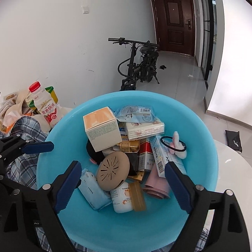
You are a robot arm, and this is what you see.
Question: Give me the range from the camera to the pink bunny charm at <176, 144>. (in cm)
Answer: 19.2 cm

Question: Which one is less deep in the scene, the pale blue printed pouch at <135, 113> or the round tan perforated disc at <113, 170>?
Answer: the round tan perforated disc

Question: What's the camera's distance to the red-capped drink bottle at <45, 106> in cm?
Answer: 31.1 cm

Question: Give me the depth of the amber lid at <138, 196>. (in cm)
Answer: 18.2 cm

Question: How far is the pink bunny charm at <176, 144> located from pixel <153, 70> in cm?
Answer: 169.1 cm

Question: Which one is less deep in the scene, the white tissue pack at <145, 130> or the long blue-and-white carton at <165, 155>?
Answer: the long blue-and-white carton

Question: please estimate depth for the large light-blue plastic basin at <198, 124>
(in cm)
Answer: 18.2 cm

